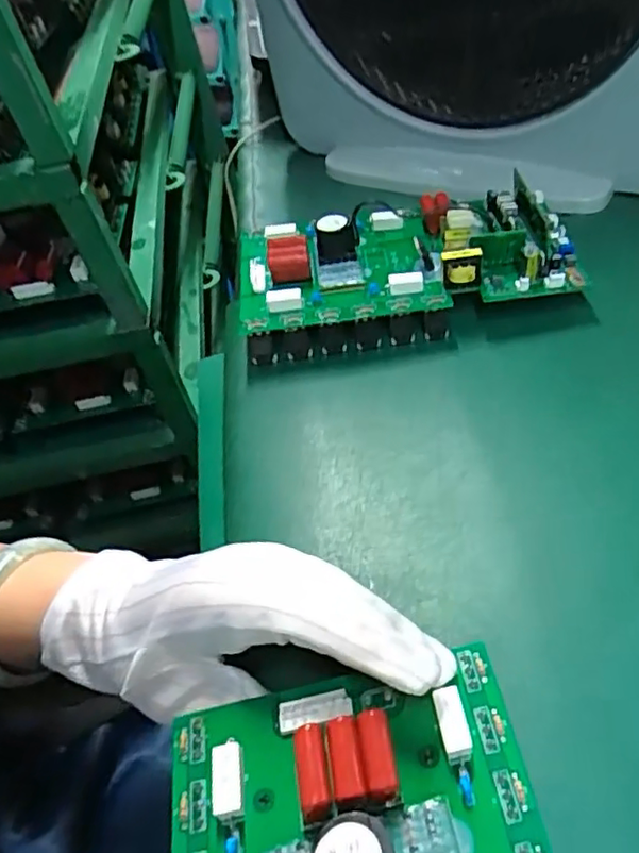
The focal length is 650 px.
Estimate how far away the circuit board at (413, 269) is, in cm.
45.8
